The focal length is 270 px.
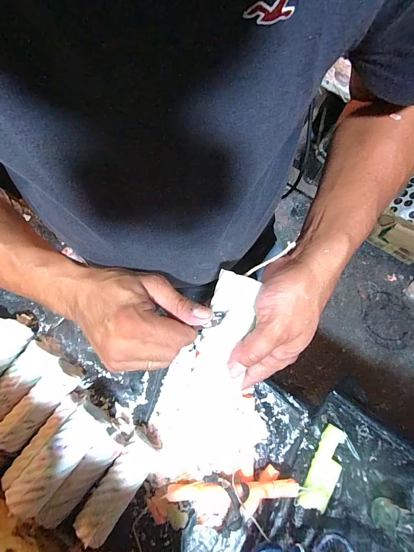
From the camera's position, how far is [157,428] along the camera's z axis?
1.497ft

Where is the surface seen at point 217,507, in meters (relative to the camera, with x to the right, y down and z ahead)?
(0.016, 0.358, 0.419)

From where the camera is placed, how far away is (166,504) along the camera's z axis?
0.420 meters

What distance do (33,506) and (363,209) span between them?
53.0 cm

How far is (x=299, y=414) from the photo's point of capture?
1.540 feet

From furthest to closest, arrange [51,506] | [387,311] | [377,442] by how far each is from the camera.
[387,311] > [377,442] > [51,506]

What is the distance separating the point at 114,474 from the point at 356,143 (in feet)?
1.727

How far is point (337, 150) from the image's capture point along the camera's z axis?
11.34 inches

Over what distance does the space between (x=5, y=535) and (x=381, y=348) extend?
4.514 feet

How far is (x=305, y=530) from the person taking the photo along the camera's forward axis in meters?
0.418

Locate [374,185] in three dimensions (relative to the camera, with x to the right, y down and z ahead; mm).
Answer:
(153, -83, 247)

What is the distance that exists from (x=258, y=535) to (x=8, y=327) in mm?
525

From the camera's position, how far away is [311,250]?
23.9 cm

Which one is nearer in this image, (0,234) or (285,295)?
(285,295)

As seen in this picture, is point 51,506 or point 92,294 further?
point 51,506

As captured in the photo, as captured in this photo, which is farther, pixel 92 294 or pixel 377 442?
pixel 377 442

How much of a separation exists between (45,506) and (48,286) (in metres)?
0.329

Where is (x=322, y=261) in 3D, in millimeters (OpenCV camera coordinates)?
(97, -12, 228)

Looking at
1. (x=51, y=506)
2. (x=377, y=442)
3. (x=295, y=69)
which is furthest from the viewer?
(x=377, y=442)

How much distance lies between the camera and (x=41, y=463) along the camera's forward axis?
365 mm

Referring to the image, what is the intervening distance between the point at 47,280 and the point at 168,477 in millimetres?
371

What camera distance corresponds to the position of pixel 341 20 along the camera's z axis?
14.1 cm

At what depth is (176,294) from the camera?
25.2cm
